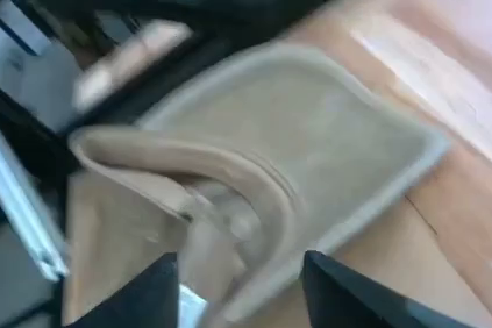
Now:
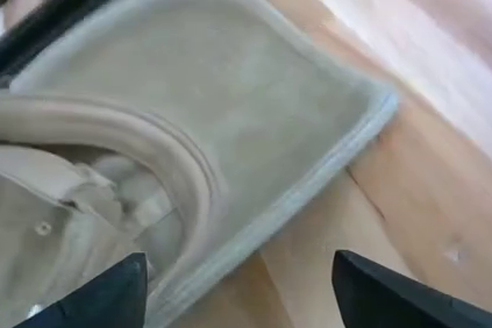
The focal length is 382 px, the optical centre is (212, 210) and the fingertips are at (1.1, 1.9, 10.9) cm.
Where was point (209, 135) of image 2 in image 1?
[293, 168]
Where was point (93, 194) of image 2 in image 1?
[203, 210]
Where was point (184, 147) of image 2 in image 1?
[271, 176]
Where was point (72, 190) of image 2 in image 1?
[186, 206]
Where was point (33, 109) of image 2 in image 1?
[157, 144]
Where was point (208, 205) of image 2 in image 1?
[292, 221]
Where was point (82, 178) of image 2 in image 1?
[191, 198]
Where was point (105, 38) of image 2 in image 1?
[214, 93]
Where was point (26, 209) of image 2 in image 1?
[140, 222]
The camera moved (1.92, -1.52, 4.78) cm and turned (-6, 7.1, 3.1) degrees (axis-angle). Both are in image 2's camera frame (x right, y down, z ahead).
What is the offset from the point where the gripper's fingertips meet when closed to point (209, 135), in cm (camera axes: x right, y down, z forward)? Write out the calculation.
Match in image 1: (293, 168)
Lens distortion: small
With the camera's turn undone = (293, 168) rotated by (6, -7.1, -3.1) degrees = (242, 125)
Disparity in x = 242 - 209 = 33 px
Pixels from centre = 242 - 212 = 30 px
Depth = (focal length * move right - pixels from centre * move ahead) / disparity = (382 * 1.92 - 30 * 4.78) / 33 = (733.44 - 143.4) / 33 = 590.04 / 33 = 17.9 cm
Right of the camera = (x - centre x) * depth / focal length = (209 - 212) * 17.9 / 382 = -0.1 cm
Down from the camera = (y - centre y) * depth / focal length = (135 - 210) * 17.9 / 382 = -3.5 cm
From the fingertips = (right, down, depth) - fingertips = (-0.1, -3.5, 17.9) - (1.1, 1.9, 10.9) = (-1.2, -5.4, 7.0) cm
Between the fingers? no
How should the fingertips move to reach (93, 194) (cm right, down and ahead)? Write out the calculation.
Match in image 1: (203, 210)
Lens distortion: small
With the camera's turn undone = (203, 210) rotated by (6, -7.1, -3.1) degrees = (154, 171)
Disparity in x = 154 - 93 = 61 px
Pixels from centre = 154 - 212 = -58 px
Depth = (focal length * move right - pixels from centre * move ahead) / disparity = (382 * 1.92 - (-58) * 4.78) / 61 = (733.44 - (-277.24)) / 61 = 1010.68 / 61 = 16.6 cm
Right of the camera = (x - centre x) * depth / focal length = (93 - 212) * 16.6 / 382 = -5.2 cm
Down from the camera = (y - centre y) * depth / focal length = (194 - 210) * 16.6 / 382 = -0.7 cm
From the fingertips = (right, down, depth) - fingertips = (-5.2, -0.7, 16.6) - (1.1, 1.9, 10.9) = (-6.3, -2.6, 5.7) cm
Between the fingers? no
